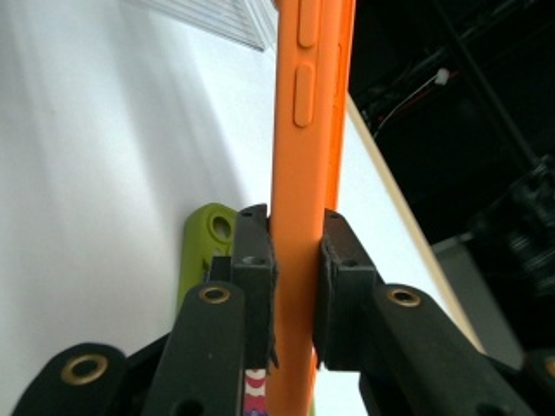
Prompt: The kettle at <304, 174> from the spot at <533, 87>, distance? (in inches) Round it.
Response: kettle not found

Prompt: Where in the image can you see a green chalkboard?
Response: no green chalkboard in view

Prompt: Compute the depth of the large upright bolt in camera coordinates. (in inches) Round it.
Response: no large upright bolt in view

